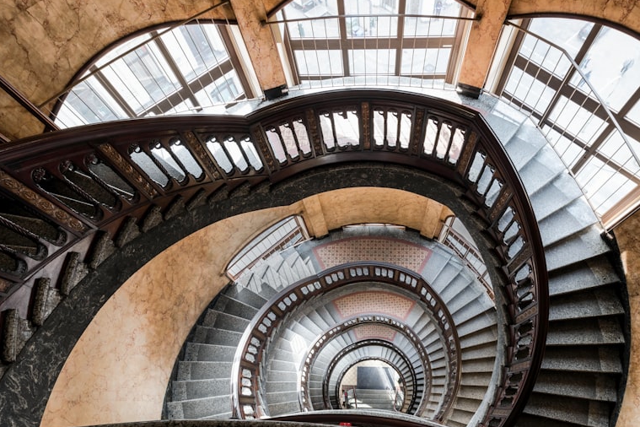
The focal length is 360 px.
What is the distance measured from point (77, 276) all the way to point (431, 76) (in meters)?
5.54

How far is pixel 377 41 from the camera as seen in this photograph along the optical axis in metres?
5.81

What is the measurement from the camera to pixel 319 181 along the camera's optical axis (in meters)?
4.35

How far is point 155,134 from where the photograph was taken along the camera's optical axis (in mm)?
2934

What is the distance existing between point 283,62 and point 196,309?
4.08 meters

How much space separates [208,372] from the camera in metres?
5.71

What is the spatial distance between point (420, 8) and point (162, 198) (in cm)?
446

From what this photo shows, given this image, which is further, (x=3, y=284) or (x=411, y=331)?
(x=411, y=331)

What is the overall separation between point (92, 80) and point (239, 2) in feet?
6.84

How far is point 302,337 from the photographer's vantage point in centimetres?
818

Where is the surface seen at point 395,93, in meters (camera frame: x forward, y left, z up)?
(3.52, -0.73, 1.14)

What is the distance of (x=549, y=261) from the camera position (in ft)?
11.7

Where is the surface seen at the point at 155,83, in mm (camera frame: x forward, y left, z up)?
(5368, 2327, 1827)

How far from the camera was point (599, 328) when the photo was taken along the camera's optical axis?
3.21m

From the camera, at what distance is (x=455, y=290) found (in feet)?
22.0

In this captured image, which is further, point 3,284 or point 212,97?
point 212,97

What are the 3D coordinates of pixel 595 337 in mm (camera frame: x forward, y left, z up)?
(3159, -2505, -1124)

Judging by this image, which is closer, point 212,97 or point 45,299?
point 45,299

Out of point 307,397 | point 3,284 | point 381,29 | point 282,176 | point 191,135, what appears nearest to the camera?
point 3,284

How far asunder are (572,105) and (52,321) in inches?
235

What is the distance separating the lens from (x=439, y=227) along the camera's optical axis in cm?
719

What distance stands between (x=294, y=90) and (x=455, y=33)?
2.53 m

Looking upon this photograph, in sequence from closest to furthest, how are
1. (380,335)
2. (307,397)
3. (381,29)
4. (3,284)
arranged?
(3,284), (381,29), (307,397), (380,335)
